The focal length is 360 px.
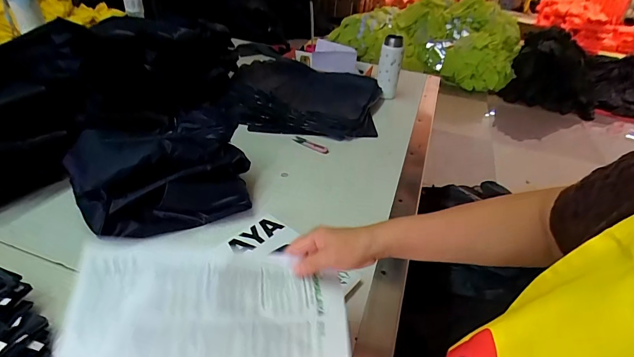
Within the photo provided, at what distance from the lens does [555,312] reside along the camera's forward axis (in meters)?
0.208

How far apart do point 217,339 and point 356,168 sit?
23.11 inches

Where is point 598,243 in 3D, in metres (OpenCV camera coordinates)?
(0.173, 0.040, 0.221)

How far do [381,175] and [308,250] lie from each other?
20.30 inches

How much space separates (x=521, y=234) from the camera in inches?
15.31

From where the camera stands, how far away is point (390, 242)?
1.383 ft

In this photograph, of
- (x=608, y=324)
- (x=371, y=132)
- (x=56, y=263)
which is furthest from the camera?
(x=371, y=132)

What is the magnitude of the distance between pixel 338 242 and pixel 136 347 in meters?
0.231

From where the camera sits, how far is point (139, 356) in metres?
0.337

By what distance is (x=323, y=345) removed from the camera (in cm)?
39.9

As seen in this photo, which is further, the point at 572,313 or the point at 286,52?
the point at 286,52

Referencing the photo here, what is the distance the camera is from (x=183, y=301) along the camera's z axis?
364 mm

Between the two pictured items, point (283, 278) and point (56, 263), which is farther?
point (56, 263)

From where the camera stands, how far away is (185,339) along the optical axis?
352 mm

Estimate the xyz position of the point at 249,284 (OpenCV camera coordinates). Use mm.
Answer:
(-75, 118, 402)

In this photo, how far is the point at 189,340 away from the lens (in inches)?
13.90

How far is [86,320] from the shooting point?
1.119ft

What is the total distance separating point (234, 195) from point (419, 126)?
594 mm

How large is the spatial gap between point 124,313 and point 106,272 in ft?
0.155

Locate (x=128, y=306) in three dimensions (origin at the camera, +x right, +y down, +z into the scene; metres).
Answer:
(-0.186, 0.126, 0.354)

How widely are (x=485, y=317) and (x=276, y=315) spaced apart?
2.546 feet

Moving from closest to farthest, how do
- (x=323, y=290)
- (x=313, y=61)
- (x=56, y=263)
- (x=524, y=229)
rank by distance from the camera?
(x=524, y=229) < (x=323, y=290) < (x=56, y=263) < (x=313, y=61)

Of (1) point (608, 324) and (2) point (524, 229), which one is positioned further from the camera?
(2) point (524, 229)
